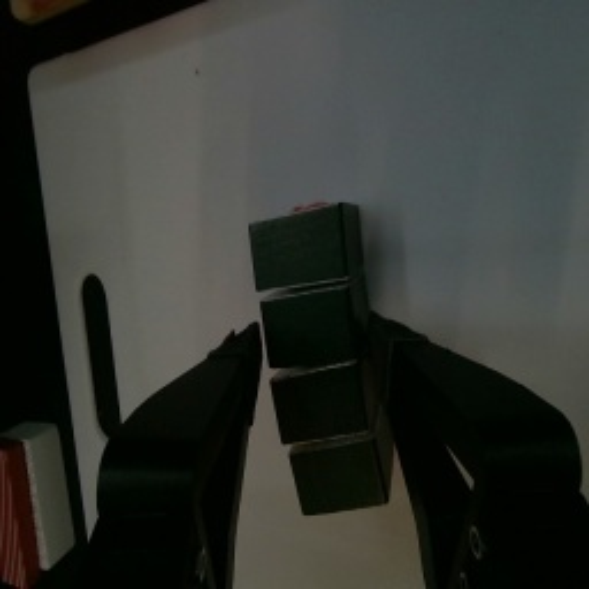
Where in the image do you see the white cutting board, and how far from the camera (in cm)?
(507, 277), 13 cm

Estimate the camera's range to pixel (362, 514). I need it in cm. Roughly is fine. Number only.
16

